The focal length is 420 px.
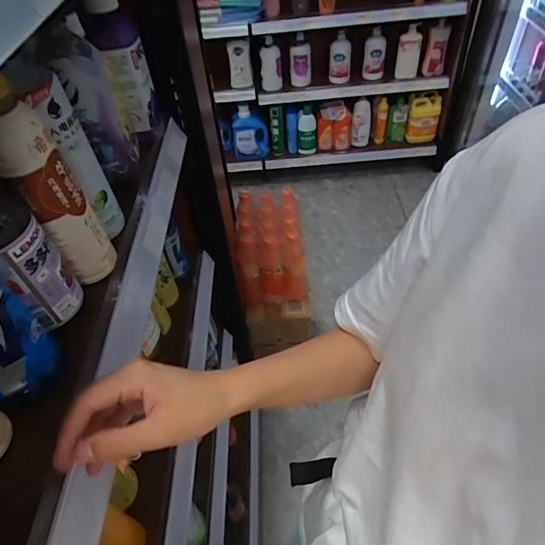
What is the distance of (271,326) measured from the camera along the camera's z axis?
125.0cm

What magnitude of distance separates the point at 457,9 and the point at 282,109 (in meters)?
0.791

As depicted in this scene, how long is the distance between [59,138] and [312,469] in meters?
0.430

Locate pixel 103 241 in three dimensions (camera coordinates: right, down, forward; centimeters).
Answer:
(-17.4, -3.1, 43.1)

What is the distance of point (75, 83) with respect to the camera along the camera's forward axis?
44.3 cm

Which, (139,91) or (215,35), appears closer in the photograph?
(139,91)

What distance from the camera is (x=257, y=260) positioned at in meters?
1.105

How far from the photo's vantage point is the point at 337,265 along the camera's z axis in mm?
2038

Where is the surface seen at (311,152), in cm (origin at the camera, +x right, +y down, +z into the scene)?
(20.1, -61.6, 217.8)

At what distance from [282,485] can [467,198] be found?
1.266 m

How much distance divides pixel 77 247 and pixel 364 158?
2049mm

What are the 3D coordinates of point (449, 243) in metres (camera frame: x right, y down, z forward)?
(0.112, -0.018, 0.265)

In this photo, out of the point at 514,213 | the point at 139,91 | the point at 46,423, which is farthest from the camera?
the point at 139,91

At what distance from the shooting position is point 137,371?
29.1cm

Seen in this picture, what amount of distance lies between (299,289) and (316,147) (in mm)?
1192

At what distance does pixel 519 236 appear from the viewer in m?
0.217

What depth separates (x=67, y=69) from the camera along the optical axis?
43.2cm

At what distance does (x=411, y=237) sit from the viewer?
315mm

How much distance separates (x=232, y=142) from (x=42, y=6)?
78.34 inches

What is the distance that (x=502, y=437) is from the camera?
0.206m

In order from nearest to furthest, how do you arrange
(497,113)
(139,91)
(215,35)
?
1. (139,91)
2. (215,35)
3. (497,113)

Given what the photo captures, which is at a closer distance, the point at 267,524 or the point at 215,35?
the point at 267,524

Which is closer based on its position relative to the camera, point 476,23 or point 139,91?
point 139,91
